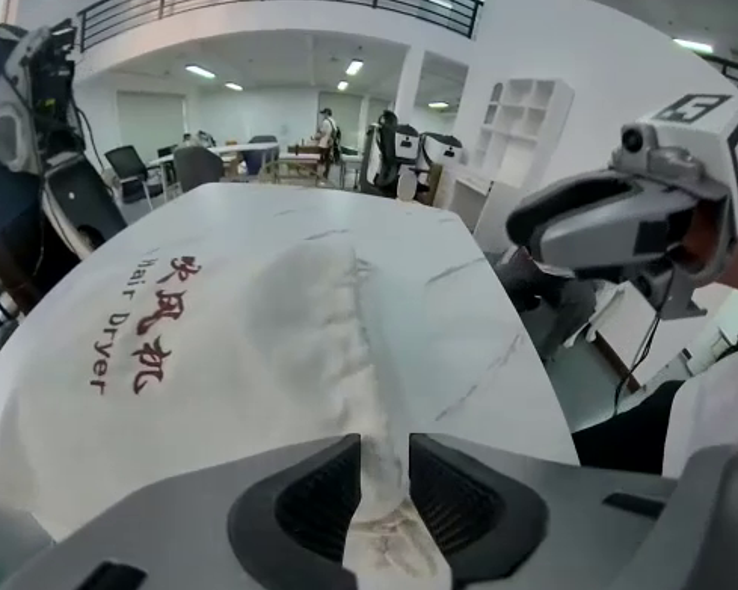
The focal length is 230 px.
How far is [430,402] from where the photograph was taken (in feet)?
0.53

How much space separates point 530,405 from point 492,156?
310.0 centimetres

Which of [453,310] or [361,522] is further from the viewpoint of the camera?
[453,310]

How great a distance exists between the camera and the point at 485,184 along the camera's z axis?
194.4cm

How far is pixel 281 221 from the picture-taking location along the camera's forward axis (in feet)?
1.26

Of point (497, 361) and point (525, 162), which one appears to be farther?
point (525, 162)

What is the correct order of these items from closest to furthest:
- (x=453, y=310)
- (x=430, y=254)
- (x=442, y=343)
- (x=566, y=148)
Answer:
(x=442, y=343), (x=453, y=310), (x=430, y=254), (x=566, y=148)

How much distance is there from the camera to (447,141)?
2843 mm

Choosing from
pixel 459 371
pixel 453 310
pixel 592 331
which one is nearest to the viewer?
pixel 459 371

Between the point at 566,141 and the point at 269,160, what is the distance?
282.8 centimetres

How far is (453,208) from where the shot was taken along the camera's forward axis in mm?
2613

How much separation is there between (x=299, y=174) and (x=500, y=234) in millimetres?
3484

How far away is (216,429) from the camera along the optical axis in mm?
124

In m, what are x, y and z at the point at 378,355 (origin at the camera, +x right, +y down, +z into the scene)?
(0.008, 0.052, 0.192)

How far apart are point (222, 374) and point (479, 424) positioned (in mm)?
199

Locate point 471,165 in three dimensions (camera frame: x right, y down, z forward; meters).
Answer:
(1.359, -1.805, 2.765)

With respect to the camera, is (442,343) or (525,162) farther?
(525,162)

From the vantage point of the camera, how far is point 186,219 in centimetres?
36.8

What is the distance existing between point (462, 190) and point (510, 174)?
0.59 metres

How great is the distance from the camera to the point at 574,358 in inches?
51.27

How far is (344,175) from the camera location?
12.307ft

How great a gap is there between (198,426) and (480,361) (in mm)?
240

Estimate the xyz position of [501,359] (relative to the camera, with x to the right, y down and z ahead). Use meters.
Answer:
(0.134, 0.064, 0.202)
